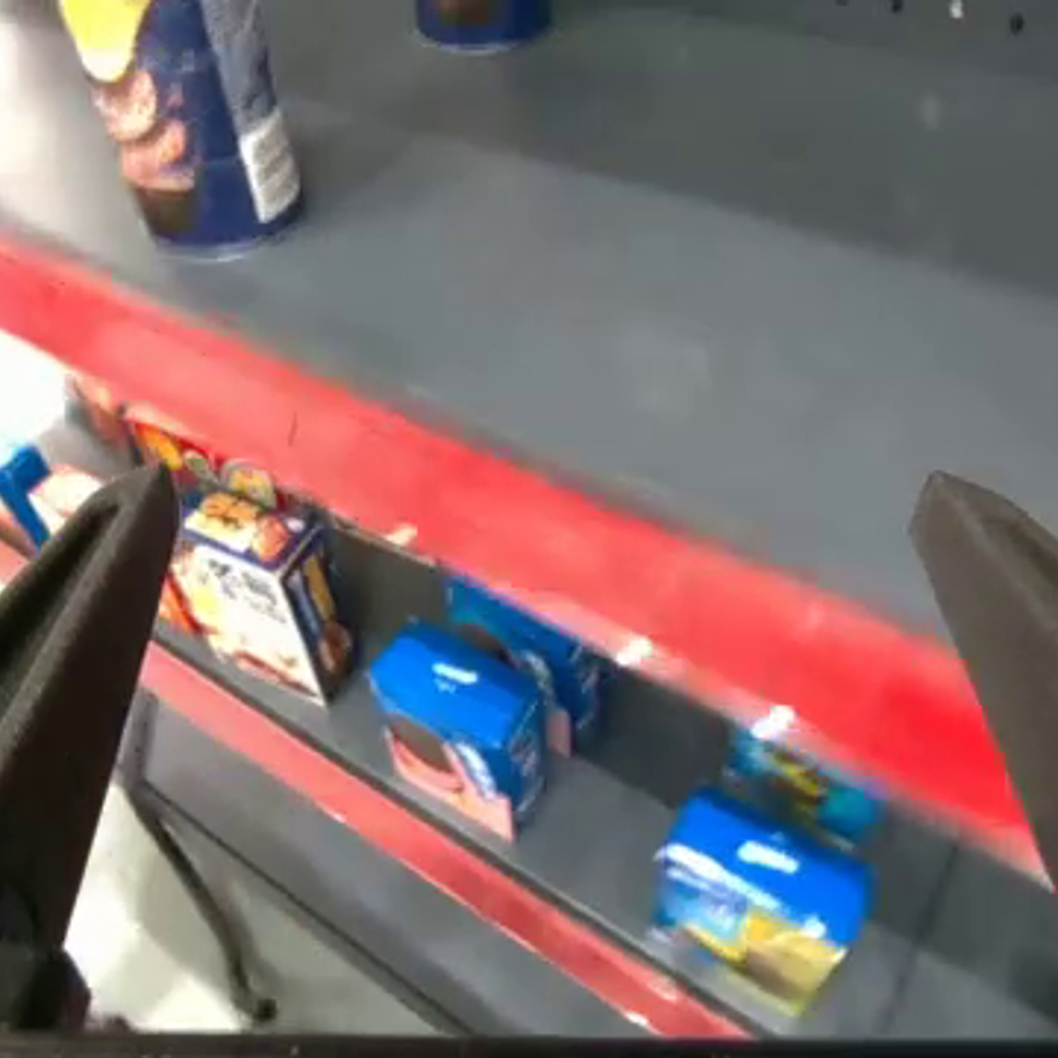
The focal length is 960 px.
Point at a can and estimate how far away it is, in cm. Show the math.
Pixel: (171, 54)
Opposite edges: (109, 134), (275, 95)
Size in the image = sqrt((275 - 109)^2 + (134 - 95)^2) = 171 px
True size ≈ 5.8 cm
Depth = focal length * true size / size in the image = 960 * 5.8 / 171 = 32.6 cm
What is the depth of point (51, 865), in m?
0.087
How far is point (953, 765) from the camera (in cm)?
23.6
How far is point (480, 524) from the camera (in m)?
0.294
